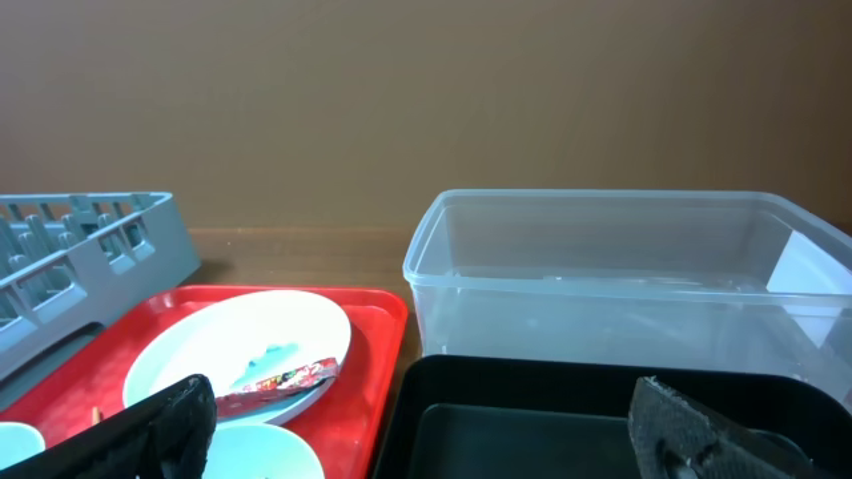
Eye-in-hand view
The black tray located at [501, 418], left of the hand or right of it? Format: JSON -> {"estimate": "right"}
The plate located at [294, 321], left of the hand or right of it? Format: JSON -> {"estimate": "left"}
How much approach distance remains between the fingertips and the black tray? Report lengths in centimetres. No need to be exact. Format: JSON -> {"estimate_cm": 16}
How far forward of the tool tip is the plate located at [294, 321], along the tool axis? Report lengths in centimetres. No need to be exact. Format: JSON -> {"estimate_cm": 28}
